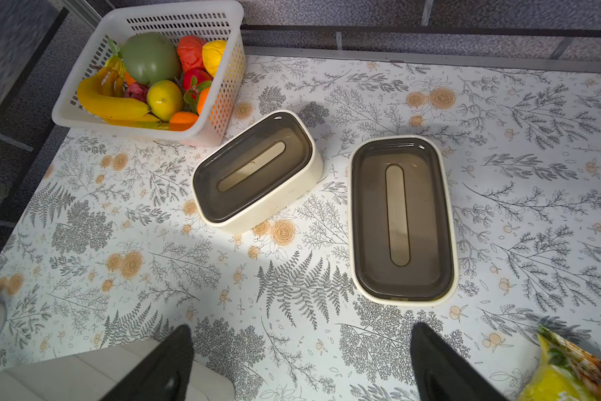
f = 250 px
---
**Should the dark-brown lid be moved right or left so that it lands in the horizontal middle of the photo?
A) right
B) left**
B)

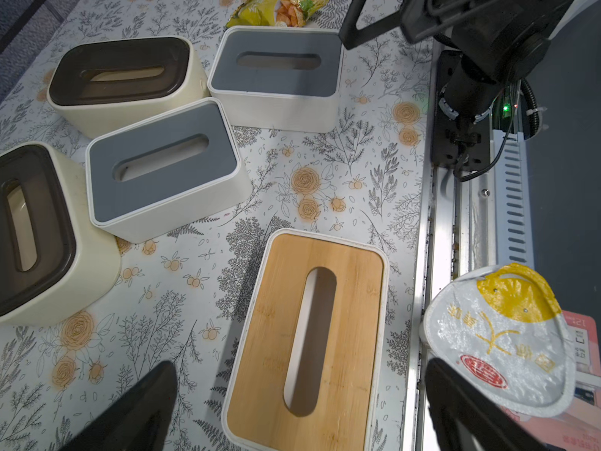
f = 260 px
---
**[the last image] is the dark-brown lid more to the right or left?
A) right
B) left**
B)

